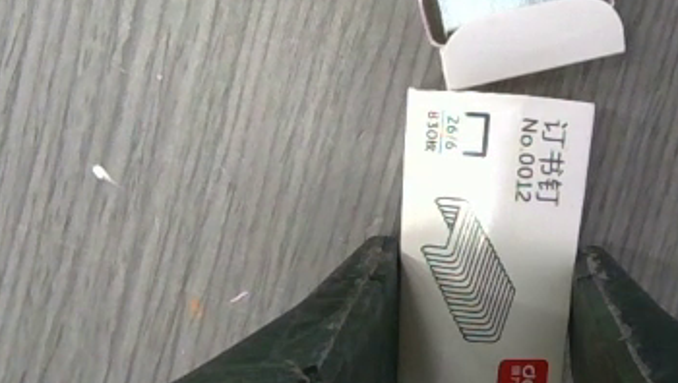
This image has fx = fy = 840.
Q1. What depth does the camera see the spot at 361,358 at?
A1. 10.5 cm

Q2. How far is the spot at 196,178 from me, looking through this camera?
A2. 15.7 cm

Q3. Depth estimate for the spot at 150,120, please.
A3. 15.7 cm

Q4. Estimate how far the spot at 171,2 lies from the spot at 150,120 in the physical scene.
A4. 2.1 cm

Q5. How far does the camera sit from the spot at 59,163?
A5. 16.1 cm

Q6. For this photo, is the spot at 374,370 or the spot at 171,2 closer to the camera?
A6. the spot at 374,370

